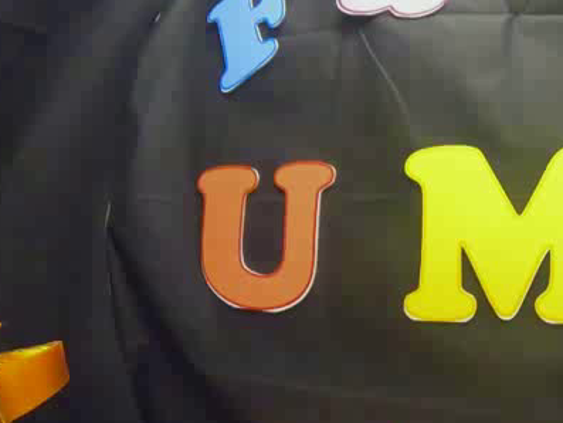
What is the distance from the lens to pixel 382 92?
778 mm

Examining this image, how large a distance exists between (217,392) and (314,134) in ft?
2.06

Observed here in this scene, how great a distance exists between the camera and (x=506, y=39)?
0.68m

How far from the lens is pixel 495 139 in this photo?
2.190 ft

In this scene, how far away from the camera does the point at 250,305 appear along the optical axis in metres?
0.88

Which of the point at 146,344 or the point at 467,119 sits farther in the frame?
the point at 146,344

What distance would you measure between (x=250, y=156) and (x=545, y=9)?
0.64 m

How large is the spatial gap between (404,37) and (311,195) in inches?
14.39

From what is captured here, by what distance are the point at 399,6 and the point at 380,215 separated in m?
0.46

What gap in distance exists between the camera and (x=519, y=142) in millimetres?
645

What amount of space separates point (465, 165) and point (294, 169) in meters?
0.32

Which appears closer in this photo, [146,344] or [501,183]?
[501,183]

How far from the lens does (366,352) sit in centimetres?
74.9

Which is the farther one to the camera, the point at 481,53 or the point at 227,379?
the point at 227,379

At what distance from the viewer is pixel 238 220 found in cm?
90.8

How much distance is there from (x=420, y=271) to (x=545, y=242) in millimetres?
211

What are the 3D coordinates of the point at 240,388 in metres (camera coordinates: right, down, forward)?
(-0.119, 0.394, 0.894)

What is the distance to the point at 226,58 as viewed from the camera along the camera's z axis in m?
0.99

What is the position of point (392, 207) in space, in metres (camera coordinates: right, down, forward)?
(0.186, -0.006, 0.744)

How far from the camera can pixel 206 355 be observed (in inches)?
36.98

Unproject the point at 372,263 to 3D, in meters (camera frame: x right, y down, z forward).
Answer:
(0.153, 0.099, 0.753)
